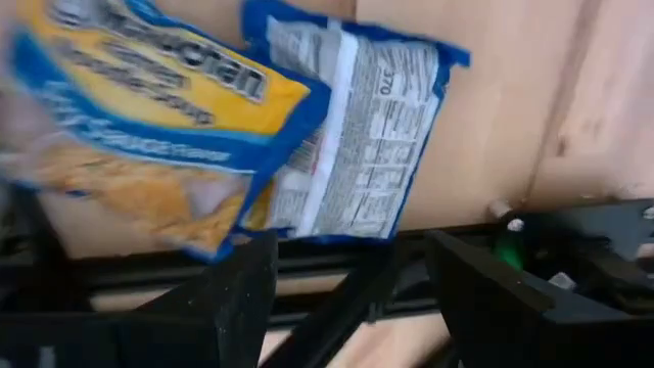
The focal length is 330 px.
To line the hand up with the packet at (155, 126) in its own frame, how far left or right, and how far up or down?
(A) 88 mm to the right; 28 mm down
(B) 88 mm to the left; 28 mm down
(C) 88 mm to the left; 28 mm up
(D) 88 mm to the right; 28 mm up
C

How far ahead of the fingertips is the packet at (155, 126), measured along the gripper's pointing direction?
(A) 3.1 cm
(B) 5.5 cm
B

